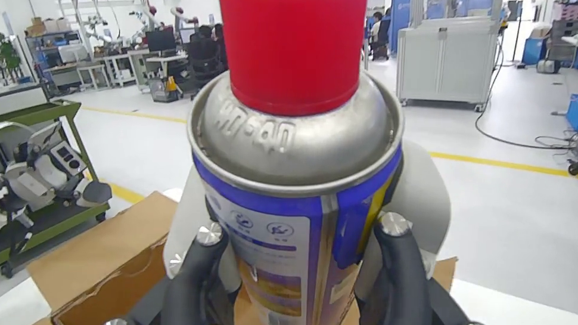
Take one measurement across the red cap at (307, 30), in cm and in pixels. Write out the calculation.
Physical size ≈ 3.2 cm
Edges: (224, 33), (363, 29)
Size in pixels = sqrt((363 - 224)^2 + (33 - 29)^2) = 139 px
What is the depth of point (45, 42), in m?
4.206
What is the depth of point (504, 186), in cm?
171.0
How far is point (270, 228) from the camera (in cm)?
7.8
